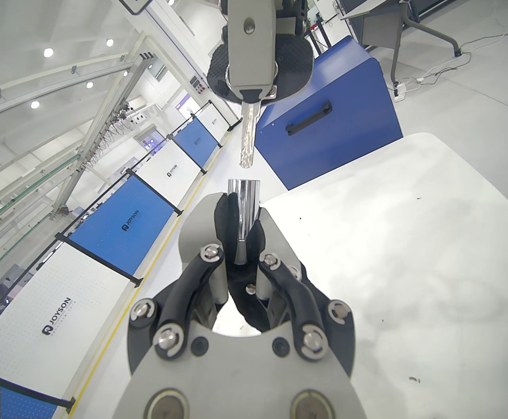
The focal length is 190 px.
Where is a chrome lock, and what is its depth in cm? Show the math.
Location: (242, 206)
Opposite edges: (244, 179), (244, 262)
Size in the image = 262 - 179 = 83 px
True size ~ 4.7 cm
Depth = focal length * true size / size in the image = 190 * 4.7 / 83 = 10.8 cm
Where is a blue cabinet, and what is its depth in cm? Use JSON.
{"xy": [330, 118], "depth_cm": 54.6}
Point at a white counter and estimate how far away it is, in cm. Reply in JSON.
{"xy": [397, 246], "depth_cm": 32.6}
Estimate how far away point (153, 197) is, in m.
3.47
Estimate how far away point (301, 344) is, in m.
0.06
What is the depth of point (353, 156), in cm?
59.8
